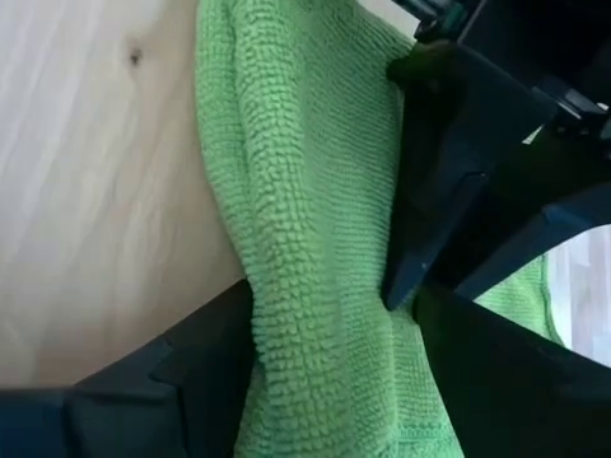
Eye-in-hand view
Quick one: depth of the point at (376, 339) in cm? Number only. 11.7
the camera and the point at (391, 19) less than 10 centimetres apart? No.
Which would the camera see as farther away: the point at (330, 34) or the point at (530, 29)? point at (330, 34)
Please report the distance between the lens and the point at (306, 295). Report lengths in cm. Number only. 9.3
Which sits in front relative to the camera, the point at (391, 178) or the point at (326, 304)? point at (326, 304)
